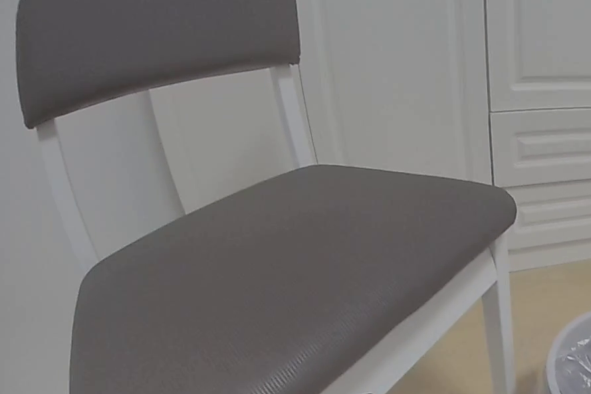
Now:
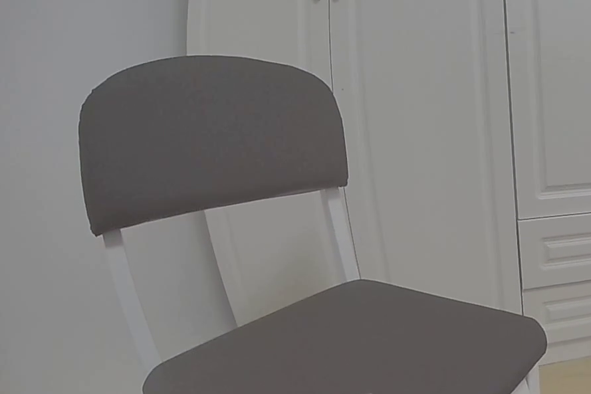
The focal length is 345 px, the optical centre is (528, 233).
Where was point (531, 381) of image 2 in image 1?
[498, 260]
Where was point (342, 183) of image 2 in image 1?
[294, 59]
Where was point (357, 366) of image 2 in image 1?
[296, 236]
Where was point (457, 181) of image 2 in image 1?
[425, 68]
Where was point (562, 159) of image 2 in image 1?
[540, 48]
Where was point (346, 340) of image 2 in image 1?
[288, 214]
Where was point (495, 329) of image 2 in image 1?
[457, 197]
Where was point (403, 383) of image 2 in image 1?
[344, 247]
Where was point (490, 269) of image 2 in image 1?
[460, 166]
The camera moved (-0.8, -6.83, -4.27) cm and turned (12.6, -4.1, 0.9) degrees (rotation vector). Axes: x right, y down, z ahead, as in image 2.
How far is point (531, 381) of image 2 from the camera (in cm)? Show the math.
Same point in image 1: (498, 260)
Lens distortion: too large to triangulate
Depth ≈ 39.1 cm
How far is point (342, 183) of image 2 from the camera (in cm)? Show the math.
Same point in image 1: (294, 59)
Lens distortion: too large to triangulate
Depth ≈ 52.9 cm
